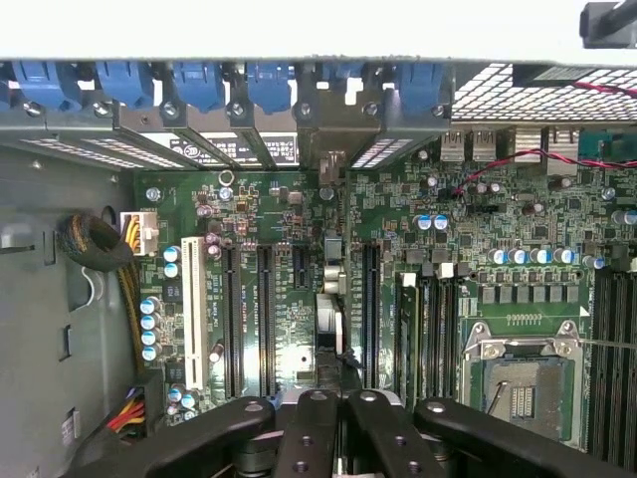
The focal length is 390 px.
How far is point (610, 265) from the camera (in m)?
0.235
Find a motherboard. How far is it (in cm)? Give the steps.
Position in the image: (463, 294)
Endpoints: (141, 277), (592, 305)
Apparent span = √((592 - 141)² + (305 - 277)²) = 452 px
Physical span ≈ 27.2 cm
Depth = focal length · physical span / apparent span = 390 · 27.2 / 452 = 23.5 cm
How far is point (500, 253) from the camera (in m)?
0.226
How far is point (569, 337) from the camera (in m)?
0.238
